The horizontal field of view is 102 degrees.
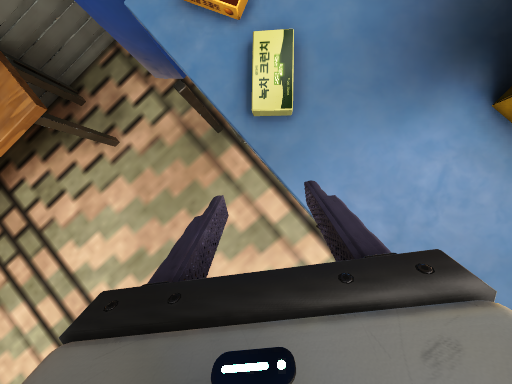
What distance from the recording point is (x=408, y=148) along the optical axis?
0.920 feet

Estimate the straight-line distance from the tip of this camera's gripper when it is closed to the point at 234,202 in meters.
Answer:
0.90

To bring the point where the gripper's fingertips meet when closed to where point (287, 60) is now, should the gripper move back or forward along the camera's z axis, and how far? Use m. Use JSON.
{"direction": "forward", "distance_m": 0.068}

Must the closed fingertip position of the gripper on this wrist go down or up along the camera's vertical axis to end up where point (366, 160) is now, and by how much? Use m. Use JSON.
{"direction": "up", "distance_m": 0.051}

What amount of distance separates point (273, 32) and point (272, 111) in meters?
0.10

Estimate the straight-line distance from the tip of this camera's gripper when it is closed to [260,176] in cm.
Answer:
88.0

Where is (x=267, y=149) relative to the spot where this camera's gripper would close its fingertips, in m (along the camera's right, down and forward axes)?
(0.008, -0.069, 0.092)

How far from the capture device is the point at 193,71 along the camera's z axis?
31.2 centimetres

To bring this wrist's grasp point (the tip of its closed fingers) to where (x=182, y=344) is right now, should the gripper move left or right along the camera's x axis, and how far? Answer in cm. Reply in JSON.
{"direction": "left", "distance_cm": 2.9}

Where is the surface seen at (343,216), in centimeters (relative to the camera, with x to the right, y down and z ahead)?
(5.2, 1.5, 12.3)

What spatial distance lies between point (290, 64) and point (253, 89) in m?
0.06

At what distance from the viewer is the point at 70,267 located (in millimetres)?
1190

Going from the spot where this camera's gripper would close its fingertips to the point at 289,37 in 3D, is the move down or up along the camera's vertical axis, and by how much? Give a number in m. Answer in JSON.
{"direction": "up", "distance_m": 0.215}

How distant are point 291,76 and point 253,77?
0.168ft

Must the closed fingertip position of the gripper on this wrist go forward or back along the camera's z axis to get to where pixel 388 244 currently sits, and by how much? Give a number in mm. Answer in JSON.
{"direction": "forward", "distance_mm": 74}

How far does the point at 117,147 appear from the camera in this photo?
1.17 meters

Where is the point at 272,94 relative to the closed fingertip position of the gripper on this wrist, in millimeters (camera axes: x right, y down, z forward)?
(13, -139, 70)

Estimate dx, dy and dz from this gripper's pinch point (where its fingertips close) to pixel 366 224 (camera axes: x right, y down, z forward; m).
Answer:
(0.144, 0.038, 0.077)

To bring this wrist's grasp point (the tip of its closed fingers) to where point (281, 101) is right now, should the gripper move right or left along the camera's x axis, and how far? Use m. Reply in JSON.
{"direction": "right", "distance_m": 0.025}

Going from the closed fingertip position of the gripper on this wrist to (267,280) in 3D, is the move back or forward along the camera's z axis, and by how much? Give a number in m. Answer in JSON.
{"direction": "back", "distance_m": 0.136}
